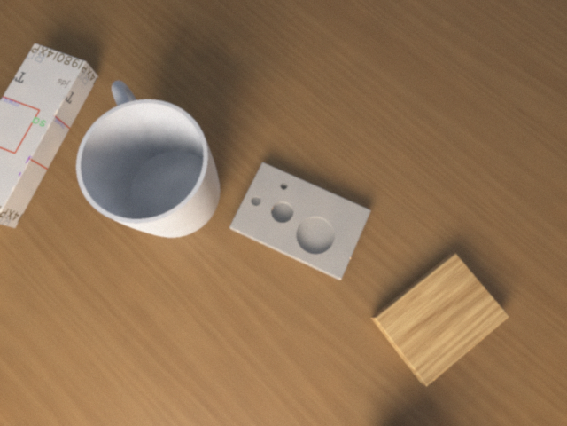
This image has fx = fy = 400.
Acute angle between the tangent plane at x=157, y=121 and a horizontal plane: 88°
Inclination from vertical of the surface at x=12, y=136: 90°
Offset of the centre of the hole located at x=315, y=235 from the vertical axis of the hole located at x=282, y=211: 1.4 in
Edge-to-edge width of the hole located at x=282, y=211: 0.8 in
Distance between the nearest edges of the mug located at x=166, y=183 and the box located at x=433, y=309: 6.2 in
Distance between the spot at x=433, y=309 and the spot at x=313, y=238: 4.4 in
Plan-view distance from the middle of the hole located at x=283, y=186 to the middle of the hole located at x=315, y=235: 2.0 in
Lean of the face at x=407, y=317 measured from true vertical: 90°
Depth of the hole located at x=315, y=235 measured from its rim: 0.2 in
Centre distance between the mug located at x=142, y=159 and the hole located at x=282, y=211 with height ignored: 3.9 in
